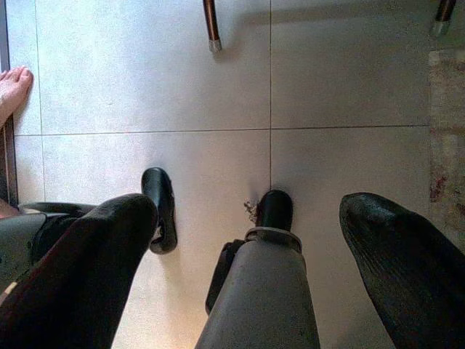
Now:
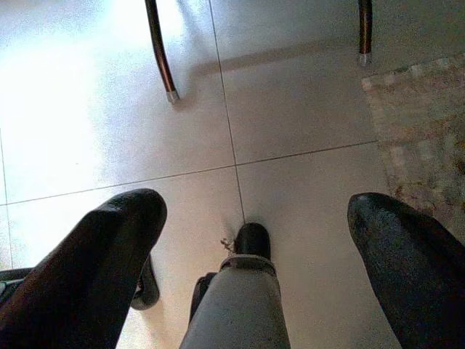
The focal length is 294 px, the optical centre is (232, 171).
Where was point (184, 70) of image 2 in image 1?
[231, 17]
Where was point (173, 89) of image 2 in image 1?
[216, 38]
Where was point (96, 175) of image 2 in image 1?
[128, 119]
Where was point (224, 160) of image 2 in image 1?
[260, 122]
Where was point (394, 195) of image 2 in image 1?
[434, 186]
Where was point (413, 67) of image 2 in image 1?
out of view
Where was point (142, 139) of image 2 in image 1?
[177, 88]
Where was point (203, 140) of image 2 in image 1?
[240, 97]
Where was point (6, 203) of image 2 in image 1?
[41, 134]
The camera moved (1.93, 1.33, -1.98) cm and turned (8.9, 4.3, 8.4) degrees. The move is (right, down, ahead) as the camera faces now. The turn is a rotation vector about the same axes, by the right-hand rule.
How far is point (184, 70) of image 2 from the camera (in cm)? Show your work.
Match in image 1: (231, 17)
Lens distortion: small
Corrected for the turn = (231, 17) rotated by (-8.9, -4.3, -8.4) degrees = (192, 74)
Parallax in x = 192 - 184 = 8 px, too small to triangulate
Depth by eye ≈ 66.3 cm
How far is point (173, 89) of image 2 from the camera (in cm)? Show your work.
Match in image 1: (216, 38)
Lens distortion: small
Corrected for the turn = (216, 38) rotated by (-8.9, -4.3, -8.4) degrees = (180, 94)
Parallax in x = 180 - 173 = 7 px, too small to triangulate
Depth by eye ≈ 63.5 cm
